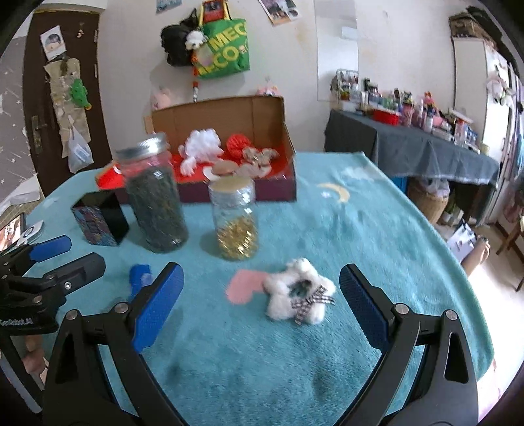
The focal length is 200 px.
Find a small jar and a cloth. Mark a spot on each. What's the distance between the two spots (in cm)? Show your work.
Small jar: at (232, 194), depth ≈ 16.7 cm
Cloth: at (219, 355), depth ≈ 12.0 cm
Difference in the image plane ≈ 12.2 cm
Depth difference = 16.7 - 12.0 = 4.7 cm
Distance = √(difference in the image plane² + depth difference²) = √(12.2² + 4.7²) = 13.1 cm
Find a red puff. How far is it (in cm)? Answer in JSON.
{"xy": [237, 142], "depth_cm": 43.1}
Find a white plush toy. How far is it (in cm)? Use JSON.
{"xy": [310, 309], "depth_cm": 14.0}
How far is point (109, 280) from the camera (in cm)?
17.4
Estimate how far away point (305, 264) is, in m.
0.17
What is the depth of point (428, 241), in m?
0.20
